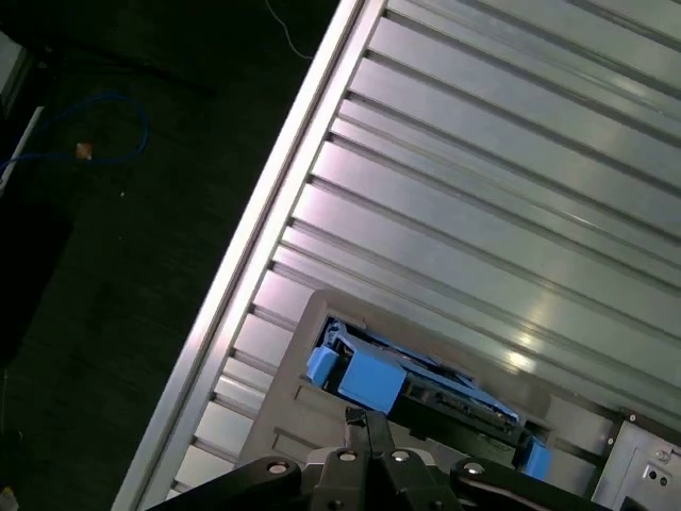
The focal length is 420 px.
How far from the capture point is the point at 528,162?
1.178ft

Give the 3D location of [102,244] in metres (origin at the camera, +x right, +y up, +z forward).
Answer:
(-0.672, 0.047, 1.177)

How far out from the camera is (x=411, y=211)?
14.05 inches

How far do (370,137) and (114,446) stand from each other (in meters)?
1.201

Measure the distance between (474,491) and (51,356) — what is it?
4.480 ft

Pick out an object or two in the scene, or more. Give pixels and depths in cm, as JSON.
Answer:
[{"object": "disk", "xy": [366, 378], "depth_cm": 19.4}]

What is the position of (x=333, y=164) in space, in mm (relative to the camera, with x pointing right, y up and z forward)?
(-6, 82, 358)

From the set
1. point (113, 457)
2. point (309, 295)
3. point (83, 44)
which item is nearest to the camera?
point (309, 295)

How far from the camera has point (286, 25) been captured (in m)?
1.212

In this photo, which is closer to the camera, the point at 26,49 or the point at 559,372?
the point at 559,372

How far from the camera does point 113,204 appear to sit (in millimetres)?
1183

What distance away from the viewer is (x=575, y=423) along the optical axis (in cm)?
35.1

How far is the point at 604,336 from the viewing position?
0.355 metres

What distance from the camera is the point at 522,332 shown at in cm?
35.4

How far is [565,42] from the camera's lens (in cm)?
36.2

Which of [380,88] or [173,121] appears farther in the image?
[173,121]

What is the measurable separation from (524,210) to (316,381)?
10.07 inches

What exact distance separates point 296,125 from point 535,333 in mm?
269
